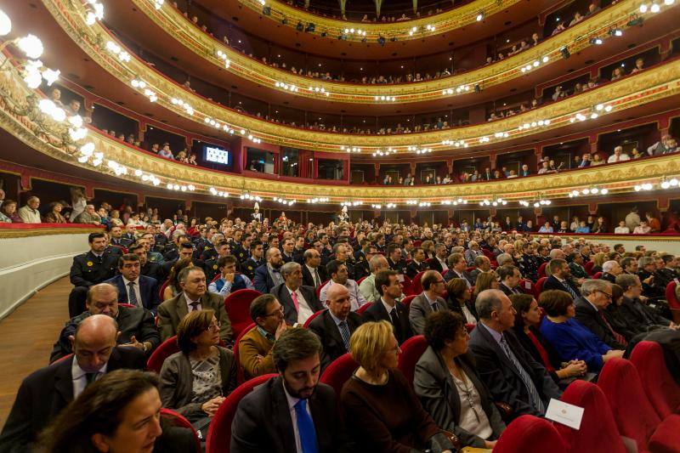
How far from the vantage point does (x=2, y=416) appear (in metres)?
2.38

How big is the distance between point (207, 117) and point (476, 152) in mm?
13236

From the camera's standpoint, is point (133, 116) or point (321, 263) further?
point (133, 116)

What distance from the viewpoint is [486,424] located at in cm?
190

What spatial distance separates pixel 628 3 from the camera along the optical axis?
1126cm

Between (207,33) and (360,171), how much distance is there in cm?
1086

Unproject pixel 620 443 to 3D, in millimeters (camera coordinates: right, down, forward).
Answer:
(1161, 896, 1463)

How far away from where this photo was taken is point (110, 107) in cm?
1193

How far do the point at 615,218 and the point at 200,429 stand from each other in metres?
16.1

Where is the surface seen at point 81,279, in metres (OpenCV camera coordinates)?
(-2.76, 0.56, 3.77)

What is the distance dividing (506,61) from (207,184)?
46.5 feet

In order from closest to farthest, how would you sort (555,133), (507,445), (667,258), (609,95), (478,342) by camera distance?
(507,445) < (478,342) < (667,258) < (609,95) < (555,133)

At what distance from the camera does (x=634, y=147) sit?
13.2 meters

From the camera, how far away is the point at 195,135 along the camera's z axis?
16.1 m

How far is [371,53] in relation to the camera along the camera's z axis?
20.2 meters

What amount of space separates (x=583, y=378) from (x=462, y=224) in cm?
1524

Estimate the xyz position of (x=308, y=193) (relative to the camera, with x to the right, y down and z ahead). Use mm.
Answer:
(-1642, -1754, 18734)

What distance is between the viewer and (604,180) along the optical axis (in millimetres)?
12203

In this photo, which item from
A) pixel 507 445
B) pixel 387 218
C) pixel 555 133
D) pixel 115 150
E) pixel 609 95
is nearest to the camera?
pixel 507 445

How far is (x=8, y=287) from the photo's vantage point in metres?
4.73

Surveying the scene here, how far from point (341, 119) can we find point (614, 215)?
1425cm

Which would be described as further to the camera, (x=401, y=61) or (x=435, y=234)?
(x=401, y=61)

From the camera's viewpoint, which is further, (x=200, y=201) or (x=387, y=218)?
(x=387, y=218)
